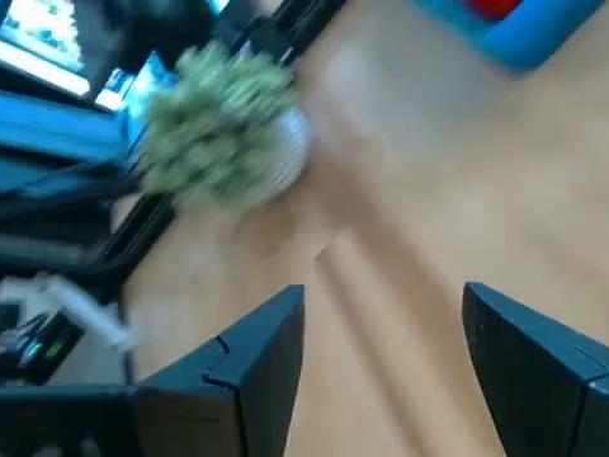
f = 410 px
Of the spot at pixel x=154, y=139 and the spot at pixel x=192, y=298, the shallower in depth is the spot at pixel x=154, y=139.
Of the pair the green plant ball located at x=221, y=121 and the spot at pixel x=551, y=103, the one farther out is the green plant ball located at x=221, y=121.
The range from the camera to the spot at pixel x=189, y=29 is 40.9 cm.
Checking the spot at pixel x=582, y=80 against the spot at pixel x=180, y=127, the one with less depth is the spot at pixel x=582, y=80.
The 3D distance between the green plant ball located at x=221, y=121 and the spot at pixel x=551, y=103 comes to 24.0 cm.
